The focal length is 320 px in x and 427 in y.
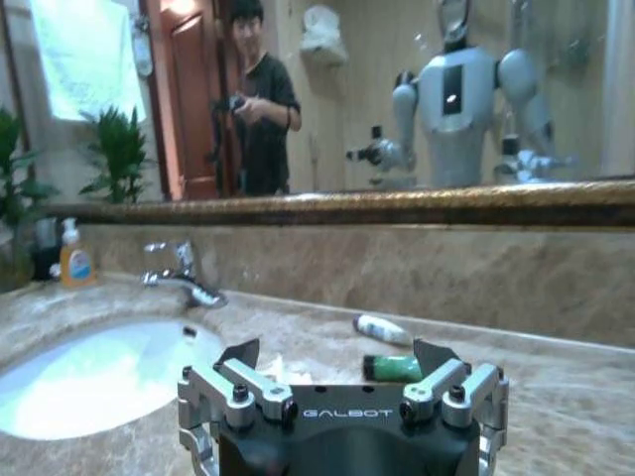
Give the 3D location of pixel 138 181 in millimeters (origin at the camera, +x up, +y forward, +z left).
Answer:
(216, 1472, 828)

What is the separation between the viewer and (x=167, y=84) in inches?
101.48

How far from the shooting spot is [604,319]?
1.475ft

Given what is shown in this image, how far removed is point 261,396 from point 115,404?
0.484 metres

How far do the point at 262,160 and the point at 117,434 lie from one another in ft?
4.859

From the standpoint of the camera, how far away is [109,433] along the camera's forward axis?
0.403m

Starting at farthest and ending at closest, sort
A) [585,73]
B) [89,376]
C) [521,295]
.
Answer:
[585,73] → [89,376] → [521,295]

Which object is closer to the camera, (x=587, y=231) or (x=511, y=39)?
(x=587, y=231)

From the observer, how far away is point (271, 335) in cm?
59.1

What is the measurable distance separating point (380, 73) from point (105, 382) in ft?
9.013

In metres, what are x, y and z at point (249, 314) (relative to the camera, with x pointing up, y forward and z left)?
(-0.109, 0.679, 0.148)

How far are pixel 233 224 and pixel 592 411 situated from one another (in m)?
0.684

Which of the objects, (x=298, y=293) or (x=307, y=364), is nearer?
(x=307, y=364)

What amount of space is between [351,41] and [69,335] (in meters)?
2.803

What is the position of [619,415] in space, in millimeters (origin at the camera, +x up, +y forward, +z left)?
(-138, 350, -324)

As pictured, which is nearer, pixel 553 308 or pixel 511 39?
pixel 553 308

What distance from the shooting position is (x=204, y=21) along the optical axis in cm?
241.5

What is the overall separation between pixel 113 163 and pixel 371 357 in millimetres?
1282

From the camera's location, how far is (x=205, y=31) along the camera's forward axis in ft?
7.928

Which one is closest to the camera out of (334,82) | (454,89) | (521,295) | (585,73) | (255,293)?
(521,295)

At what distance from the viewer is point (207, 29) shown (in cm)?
240.3

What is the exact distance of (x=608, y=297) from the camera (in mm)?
445

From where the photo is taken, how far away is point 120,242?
3.385ft
